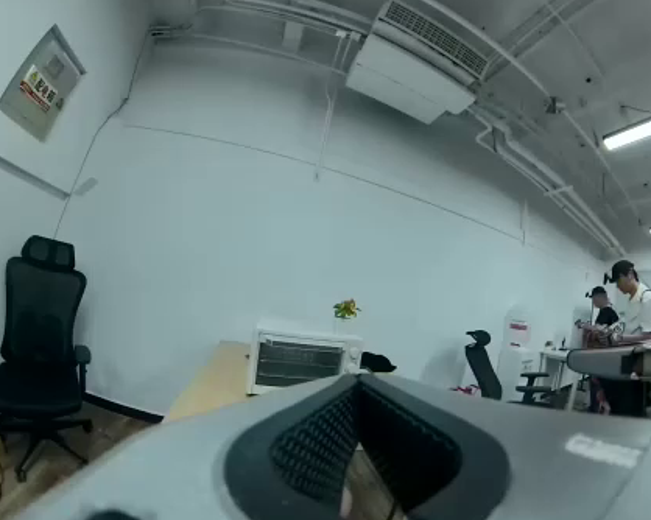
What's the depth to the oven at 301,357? 0.85 meters
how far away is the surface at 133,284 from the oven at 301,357 1.36 meters
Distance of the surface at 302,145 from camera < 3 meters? Yes
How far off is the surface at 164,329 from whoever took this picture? 1.43 meters
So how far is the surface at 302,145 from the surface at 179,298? 1.45 meters
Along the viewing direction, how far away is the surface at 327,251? 1.75 meters
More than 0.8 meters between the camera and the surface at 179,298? Yes
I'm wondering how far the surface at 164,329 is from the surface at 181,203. 0.87 meters
